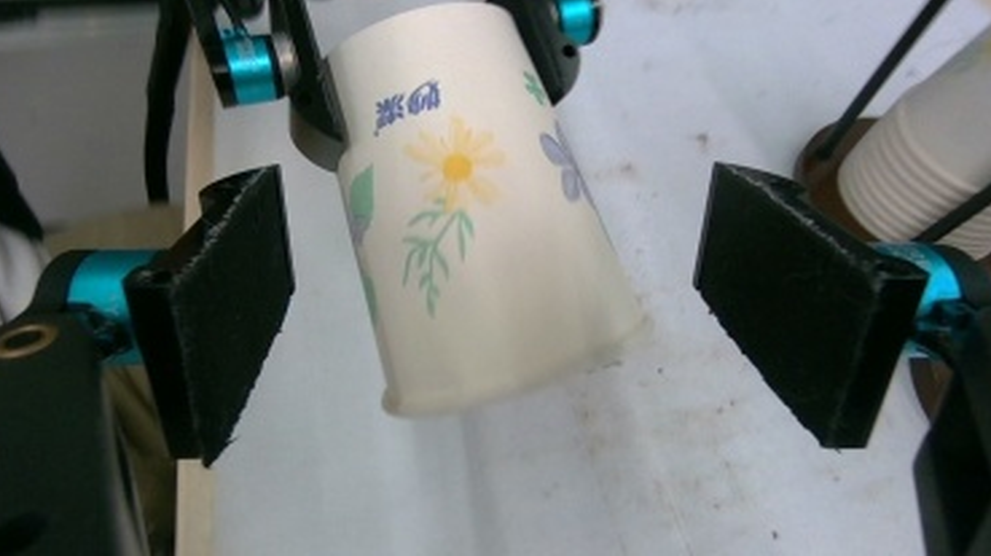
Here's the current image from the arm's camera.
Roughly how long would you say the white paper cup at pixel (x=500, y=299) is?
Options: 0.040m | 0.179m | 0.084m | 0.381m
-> 0.084m
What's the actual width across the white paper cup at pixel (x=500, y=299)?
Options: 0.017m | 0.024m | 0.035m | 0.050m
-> 0.050m
